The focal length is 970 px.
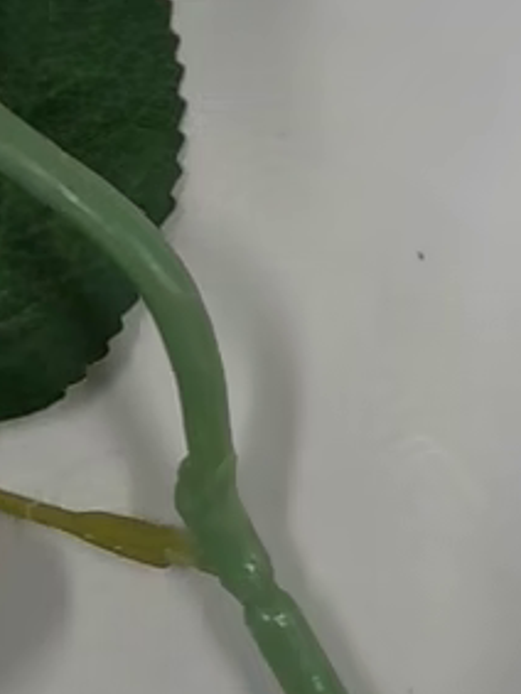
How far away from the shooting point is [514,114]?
10.2 cm

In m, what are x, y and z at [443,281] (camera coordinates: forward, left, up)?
(0.101, -0.018, 0.006)

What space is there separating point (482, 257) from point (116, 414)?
4.0 cm

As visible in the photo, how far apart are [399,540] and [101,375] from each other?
0.035 m

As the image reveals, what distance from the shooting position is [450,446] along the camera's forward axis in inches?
3.96

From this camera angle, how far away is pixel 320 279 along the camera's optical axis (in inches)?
3.95

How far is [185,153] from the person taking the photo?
100mm

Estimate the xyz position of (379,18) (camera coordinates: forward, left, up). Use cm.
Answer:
(10.1, -1.2, 3.2)

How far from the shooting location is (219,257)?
10.0cm

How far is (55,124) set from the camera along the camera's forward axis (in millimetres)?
96

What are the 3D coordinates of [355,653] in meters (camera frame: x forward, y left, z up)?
(0.100, -0.010, -0.032)

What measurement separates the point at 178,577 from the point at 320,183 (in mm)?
43

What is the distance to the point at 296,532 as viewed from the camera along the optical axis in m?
0.099

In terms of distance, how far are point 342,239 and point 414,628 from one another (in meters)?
0.041

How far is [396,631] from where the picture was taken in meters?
0.100

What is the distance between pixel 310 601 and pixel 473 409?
0.085ft

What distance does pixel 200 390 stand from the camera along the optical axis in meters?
0.092
